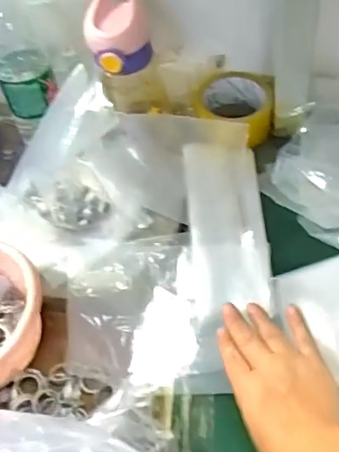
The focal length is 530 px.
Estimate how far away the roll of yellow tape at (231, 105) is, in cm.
67.0
